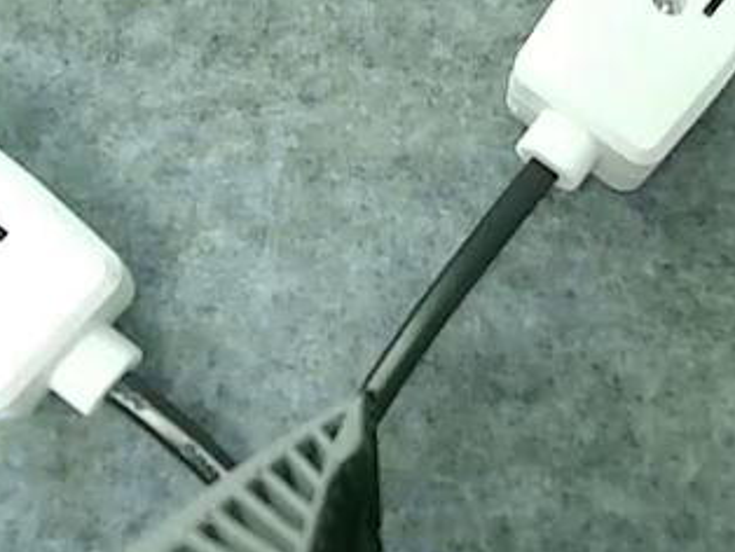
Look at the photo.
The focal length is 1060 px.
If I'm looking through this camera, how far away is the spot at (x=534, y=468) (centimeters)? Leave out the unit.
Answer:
13.4
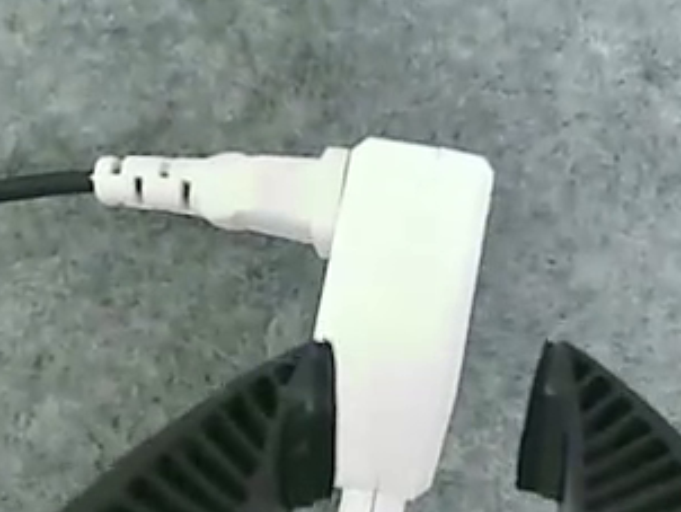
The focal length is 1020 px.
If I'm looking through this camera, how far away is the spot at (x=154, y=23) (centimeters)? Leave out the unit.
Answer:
17.6
